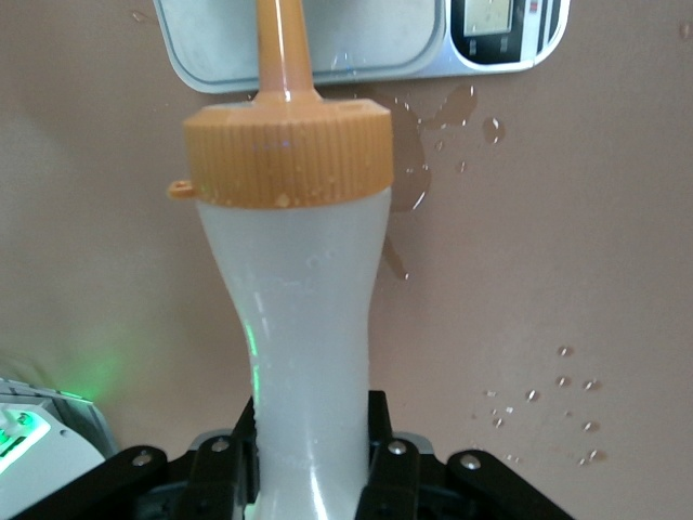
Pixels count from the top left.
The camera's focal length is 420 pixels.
the sauce at pixel (x=304, y=282) vs point (x=180, y=52) farther: point (x=180, y=52)
the sauce at pixel (x=304, y=282) distance from point (x=445, y=117) (inches): 7.0
camera depth of point (x=144, y=468) (inches): 4.1
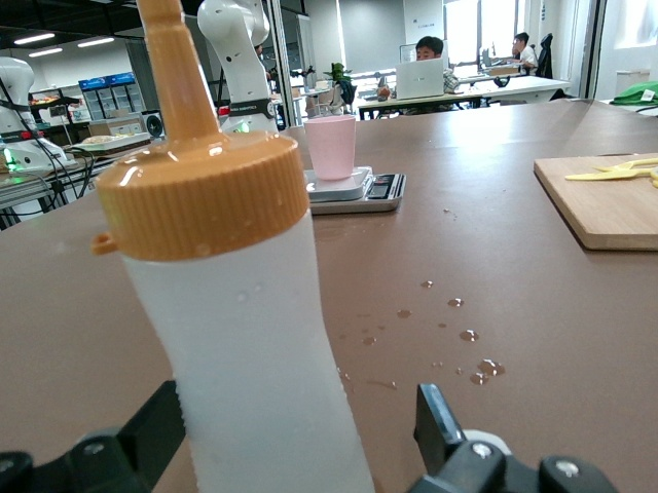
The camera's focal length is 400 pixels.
the sauce at pixel (x=231, y=299) vs point (x=199, y=467) farther: point (x=199, y=467)
point (x=143, y=363) distance from the sauce at pixel (x=231, y=299) (inches): 9.0
camera depth of the orange cap at pixel (x=195, y=189) (inches): 3.6
